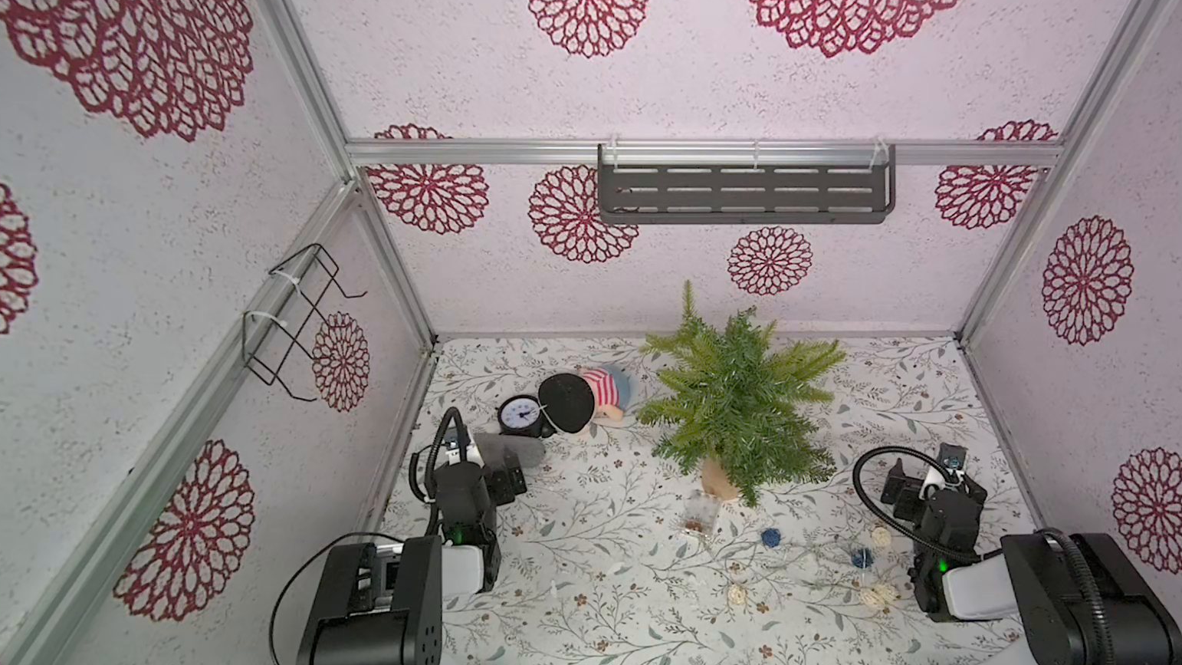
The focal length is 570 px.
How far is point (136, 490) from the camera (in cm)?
57.8
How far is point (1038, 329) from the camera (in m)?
1.036
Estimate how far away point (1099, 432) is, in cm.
91.4
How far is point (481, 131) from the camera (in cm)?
93.4
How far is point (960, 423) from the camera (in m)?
1.096
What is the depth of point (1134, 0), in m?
0.789
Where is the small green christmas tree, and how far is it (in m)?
(740, 401), 0.758 m
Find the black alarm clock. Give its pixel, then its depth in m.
(517, 414), 1.077 m
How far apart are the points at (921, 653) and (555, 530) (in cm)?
59.3
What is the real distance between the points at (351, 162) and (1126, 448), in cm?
130.1
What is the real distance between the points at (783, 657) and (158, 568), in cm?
77.3
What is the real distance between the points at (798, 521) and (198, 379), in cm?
85.9
